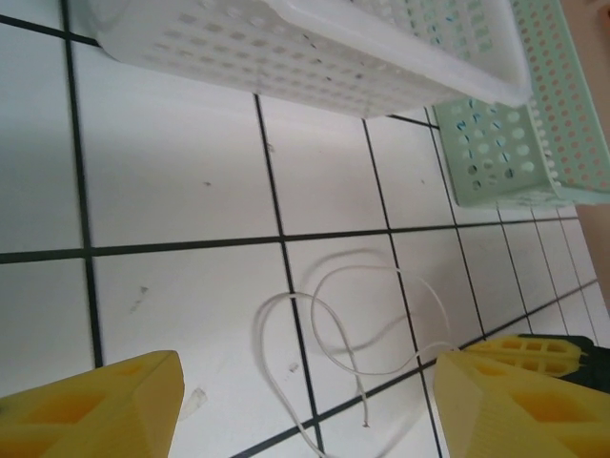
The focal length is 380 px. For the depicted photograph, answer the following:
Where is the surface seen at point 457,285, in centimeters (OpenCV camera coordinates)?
(13.3, 4.7, 32.3)

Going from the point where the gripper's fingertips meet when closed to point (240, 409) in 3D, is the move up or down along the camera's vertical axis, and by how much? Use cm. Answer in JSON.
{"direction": "down", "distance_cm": 5.0}

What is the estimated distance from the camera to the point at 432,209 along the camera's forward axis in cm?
32.6

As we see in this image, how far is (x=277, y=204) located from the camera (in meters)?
0.221

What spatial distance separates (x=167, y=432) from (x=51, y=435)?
0.106 ft

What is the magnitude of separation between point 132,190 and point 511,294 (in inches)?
14.55

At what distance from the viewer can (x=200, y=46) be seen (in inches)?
6.34

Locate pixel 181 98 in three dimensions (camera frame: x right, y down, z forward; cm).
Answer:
(-6.4, -7.0, 19.8)

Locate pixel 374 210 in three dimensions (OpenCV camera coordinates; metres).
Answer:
(0.052, -0.015, 0.276)

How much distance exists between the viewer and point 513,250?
41.2cm

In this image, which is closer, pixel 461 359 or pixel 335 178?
pixel 461 359

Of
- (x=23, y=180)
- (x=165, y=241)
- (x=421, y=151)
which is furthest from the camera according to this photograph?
(x=421, y=151)

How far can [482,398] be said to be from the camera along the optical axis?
0.071 meters

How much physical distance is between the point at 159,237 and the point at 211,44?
88 mm

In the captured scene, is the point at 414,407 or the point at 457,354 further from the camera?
the point at 414,407

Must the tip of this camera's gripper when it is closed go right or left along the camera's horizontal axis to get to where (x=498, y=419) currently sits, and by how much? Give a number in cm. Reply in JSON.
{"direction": "right", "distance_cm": 3.3}

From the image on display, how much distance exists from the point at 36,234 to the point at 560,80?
595mm

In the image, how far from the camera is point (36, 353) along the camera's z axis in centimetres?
13.5

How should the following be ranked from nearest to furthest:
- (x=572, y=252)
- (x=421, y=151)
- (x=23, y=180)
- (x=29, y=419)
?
(x=29, y=419) → (x=23, y=180) → (x=421, y=151) → (x=572, y=252)

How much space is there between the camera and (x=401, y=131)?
327 mm

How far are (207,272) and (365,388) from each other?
12.3 centimetres

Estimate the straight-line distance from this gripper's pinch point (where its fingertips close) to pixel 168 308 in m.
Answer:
0.096

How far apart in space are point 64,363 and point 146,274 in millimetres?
45

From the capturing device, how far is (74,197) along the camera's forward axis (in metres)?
0.155

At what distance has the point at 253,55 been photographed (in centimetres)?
17.1

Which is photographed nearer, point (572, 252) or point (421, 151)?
point (421, 151)

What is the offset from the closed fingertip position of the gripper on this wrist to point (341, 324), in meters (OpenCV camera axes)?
(0.022, 0.022, 0.135)
